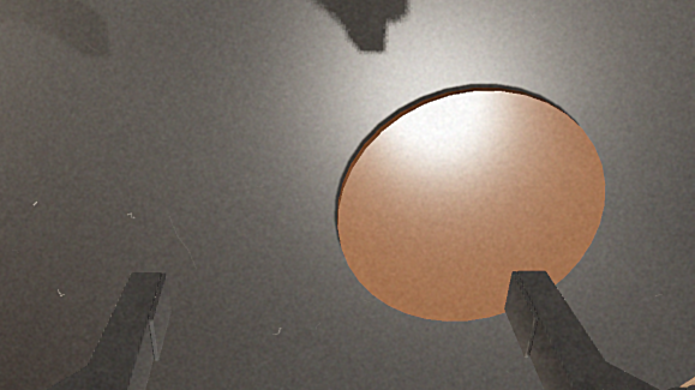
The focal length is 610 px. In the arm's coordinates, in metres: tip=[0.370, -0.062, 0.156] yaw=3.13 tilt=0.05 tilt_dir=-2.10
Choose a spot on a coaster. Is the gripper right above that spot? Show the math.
Coaster: at (468, 202)
Going straight down, the gripper lands at: (318, 133)
Gap right in the picture ≈ 0.058 m
Gap up in the picture ≈ -0.028 m
Picture right, in the arm's axes = (cos(yaw), sin(yaw)) = (cos(3.13), sin(3.13)) = (-1.000, 0.012)
Picture up, in the arm's axes = (-sin(yaw), cos(yaw)) = (-0.012, -1.000)
Move = gap right * picture right + gap up * picture up = 0.058 * (-1.000, 0.012) + (-0.028) * (-0.012, -1.000) = (-0.058, 0.029) m
Goal = tip + move = (0.370, -0.062) + (-0.058, 0.029) = (0.312, -0.033) m
Distance to move = sqrt((-0.058)^2 + 0.029^2) = 0.065 m
Lined up (within 0.02 m)? 0.065 >= 0.02, so no
